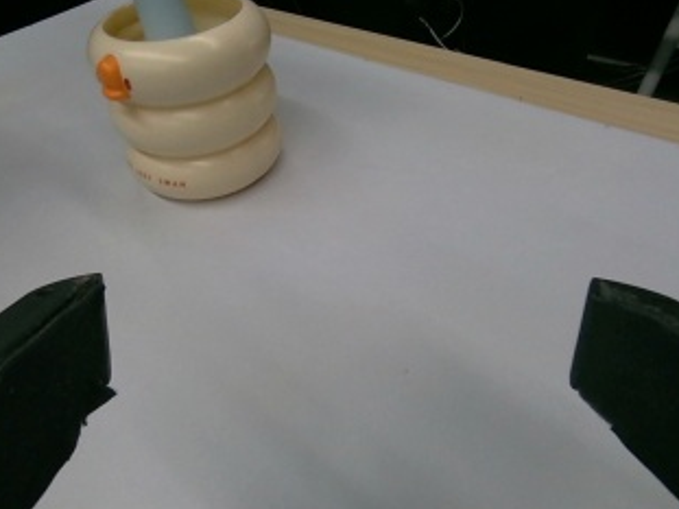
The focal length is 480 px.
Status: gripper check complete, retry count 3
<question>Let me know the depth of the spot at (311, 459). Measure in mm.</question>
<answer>Roughly 186 mm.</answer>
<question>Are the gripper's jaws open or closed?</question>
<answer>Open</answer>
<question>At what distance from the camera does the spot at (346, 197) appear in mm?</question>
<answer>Around 296 mm.</answer>
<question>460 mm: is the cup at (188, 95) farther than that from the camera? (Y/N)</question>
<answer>N</answer>
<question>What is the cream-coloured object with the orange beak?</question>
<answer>A cup-like holder</answer>
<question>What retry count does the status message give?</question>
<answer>The retry count is 3.</answer>
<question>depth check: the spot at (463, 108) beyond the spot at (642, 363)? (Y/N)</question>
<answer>Y</answer>
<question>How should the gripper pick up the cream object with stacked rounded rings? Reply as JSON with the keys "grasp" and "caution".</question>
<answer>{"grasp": "close the jaws around opposite sides of the ringed body", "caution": "keep it level so that what is inside does not fall out"}</answer>
